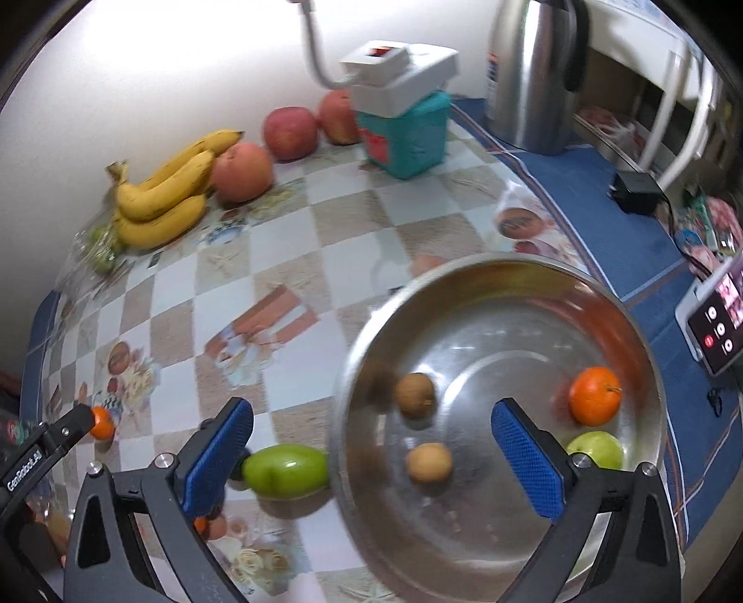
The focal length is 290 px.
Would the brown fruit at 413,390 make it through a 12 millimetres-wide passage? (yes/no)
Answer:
No.
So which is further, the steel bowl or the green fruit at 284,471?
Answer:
steel bowl
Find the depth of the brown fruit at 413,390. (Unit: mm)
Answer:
158
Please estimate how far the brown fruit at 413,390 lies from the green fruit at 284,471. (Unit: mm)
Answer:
89
